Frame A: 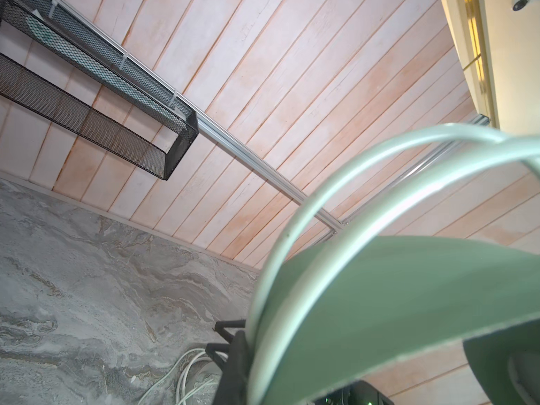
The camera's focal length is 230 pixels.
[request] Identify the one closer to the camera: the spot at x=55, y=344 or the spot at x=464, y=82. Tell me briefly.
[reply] The spot at x=55, y=344, I think.
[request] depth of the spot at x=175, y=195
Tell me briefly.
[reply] Looks like 71.0 cm.
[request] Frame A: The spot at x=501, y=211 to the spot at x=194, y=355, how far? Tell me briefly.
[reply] Looks like 94.0 cm.
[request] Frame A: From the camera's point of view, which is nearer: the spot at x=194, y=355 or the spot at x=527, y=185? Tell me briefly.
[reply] Looks like the spot at x=194, y=355.
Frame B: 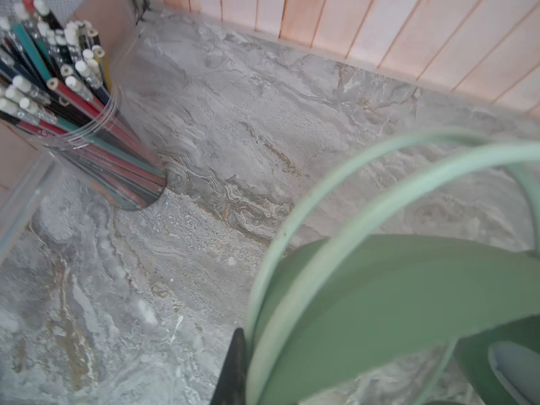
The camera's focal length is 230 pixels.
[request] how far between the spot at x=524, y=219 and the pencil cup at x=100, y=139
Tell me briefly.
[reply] My estimate is 56.0 cm.
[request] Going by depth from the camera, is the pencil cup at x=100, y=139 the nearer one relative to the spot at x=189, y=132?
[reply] Yes.
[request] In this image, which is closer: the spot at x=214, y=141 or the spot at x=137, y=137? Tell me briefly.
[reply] The nearer one is the spot at x=137, y=137.
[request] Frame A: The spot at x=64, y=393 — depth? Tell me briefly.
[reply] It's about 35.9 cm away.
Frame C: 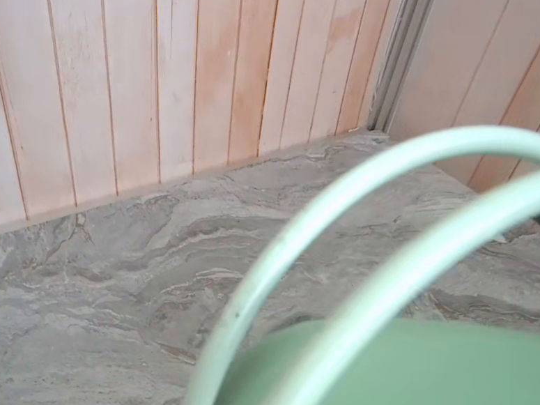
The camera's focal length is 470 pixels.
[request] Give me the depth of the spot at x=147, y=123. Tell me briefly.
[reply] 72.2 cm or so.
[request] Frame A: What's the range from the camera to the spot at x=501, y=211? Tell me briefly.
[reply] 73.7 cm from the camera.
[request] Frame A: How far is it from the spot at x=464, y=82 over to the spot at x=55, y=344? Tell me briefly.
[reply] roughly 120.1 cm
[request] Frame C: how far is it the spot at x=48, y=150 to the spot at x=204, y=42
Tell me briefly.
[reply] Straight line: 27.4 cm.
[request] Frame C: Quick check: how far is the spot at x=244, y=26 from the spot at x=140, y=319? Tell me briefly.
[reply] 45.4 cm
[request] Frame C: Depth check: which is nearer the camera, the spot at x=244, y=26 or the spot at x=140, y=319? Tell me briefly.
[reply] Should be the spot at x=140, y=319.
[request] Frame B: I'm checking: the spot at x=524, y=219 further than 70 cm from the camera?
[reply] No.
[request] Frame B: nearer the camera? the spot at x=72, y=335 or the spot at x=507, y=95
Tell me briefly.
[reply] The spot at x=72, y=335 is closer.
